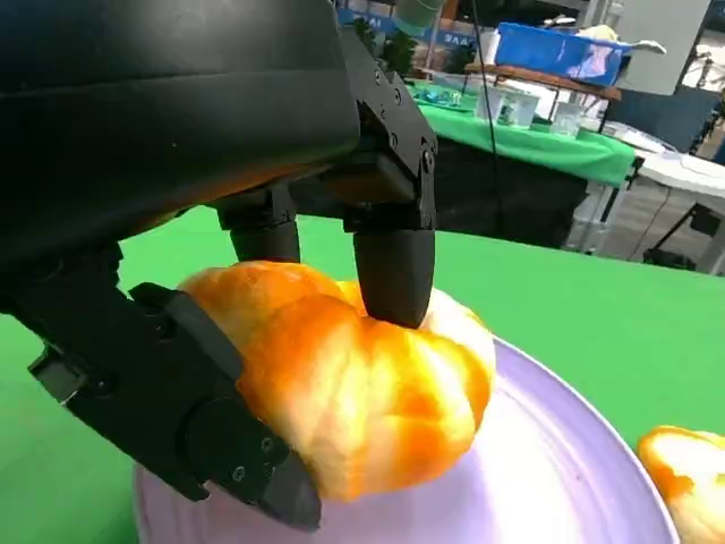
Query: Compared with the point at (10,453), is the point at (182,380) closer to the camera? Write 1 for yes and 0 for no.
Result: 1
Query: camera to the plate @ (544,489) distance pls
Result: 19.0 cm
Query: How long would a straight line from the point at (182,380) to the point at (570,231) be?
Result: 86.3 cm
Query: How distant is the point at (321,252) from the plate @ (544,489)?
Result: 24.7 cm
